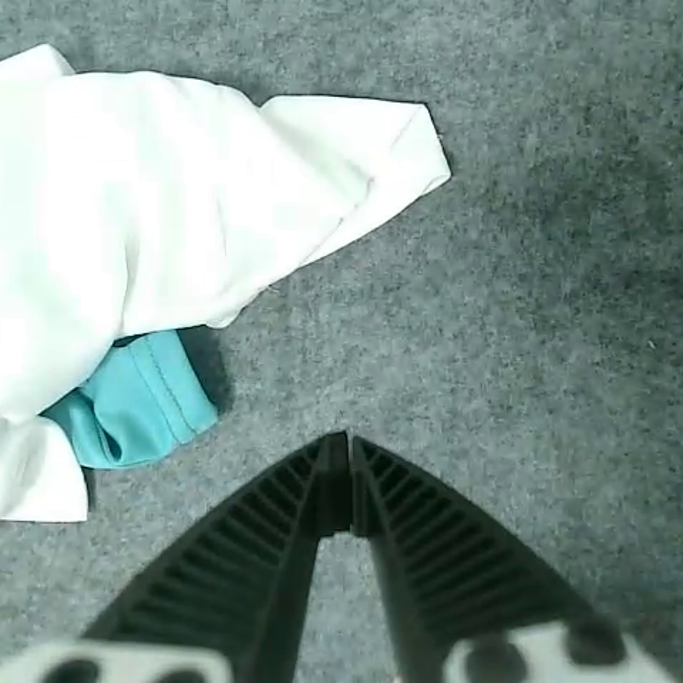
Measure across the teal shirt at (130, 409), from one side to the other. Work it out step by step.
Physical span ~ 4.2 cm
Edges: (102, 362), (160, 458)
Span in pixels = sqrt((160 - 102)**2 + (458 - 362)**2) = 112 px
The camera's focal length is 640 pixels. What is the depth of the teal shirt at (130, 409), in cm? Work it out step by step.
Depth = focal length * physical span / span in pixels = 640 * 4.2 / 112 = 24.0 cm
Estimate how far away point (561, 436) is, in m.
0.246
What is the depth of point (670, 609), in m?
0.247
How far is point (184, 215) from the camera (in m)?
0.225
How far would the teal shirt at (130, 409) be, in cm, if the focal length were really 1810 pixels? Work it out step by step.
Depth = focal length * physical span / span in pixels = 1810 * 4.2 / 112 = 67.9 cm
